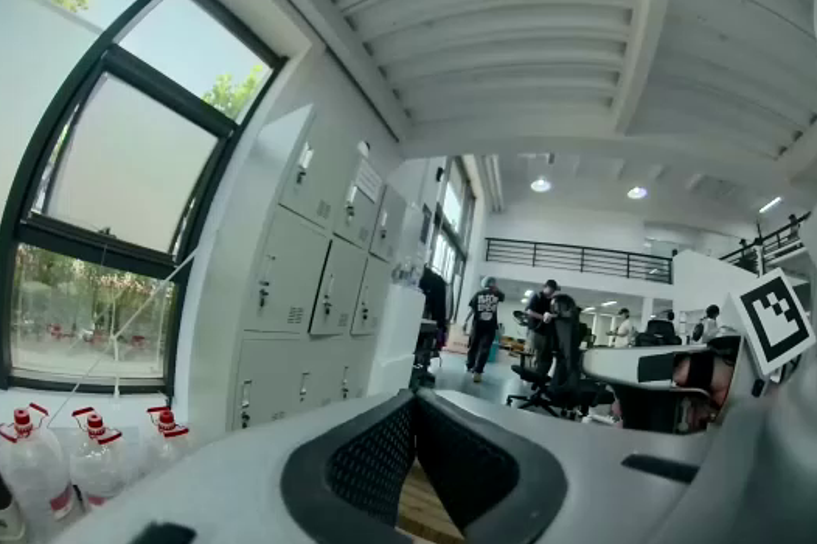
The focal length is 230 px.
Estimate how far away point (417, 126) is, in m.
2.126
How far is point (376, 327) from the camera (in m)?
1.438
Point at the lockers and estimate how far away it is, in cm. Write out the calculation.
Location: (325, 291)
Edge pixels: (329, 334), (350, 243)
Size in pixels = sqrt((350 - 329)^2 + (334 - 243)^2) = 93 px
True size: about 44.6 cm
Depth = focal length * true size / size in pixels = 230 * 44.6 / 93 = 110.3 cm
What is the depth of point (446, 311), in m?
3.102
